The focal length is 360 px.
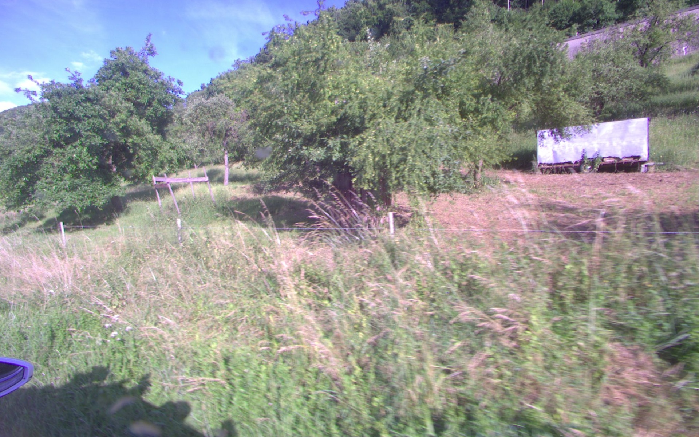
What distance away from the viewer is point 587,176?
1783 centimetres

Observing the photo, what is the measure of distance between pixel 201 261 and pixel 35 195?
14043 mm

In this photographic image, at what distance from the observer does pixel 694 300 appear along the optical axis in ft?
10.4

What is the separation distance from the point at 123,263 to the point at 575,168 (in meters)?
20.7

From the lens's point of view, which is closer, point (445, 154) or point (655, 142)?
point (445, 154)

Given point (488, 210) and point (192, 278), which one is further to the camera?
point (488, 210)

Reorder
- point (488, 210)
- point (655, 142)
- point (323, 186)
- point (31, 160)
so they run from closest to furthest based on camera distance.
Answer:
point (323, 186) → point (488, 210) → point (31, 160) → point (655, 142)

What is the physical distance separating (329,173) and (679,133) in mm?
22518

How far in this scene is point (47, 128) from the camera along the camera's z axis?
1496 cm

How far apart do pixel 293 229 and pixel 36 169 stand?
12.4 meters

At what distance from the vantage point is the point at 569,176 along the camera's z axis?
18.3 metres

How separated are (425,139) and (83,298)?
6.23 metres

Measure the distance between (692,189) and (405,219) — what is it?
10.4 m

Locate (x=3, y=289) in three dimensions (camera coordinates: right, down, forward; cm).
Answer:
(-658, 117, 678)

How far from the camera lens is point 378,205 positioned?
28.7 ft

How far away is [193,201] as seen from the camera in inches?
591

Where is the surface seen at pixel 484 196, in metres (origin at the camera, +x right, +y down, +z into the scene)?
(5.50, -1.11, 14.62)

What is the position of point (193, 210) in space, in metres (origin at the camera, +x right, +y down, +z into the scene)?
(-6.24, -0.58, 14.24)

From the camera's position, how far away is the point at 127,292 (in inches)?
237

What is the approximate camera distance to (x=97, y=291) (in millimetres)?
5797

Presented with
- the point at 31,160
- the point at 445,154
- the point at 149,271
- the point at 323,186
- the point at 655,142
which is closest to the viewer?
the point at 149,271

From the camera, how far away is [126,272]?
22.2 ft

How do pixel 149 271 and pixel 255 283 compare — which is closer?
pixel 255 283
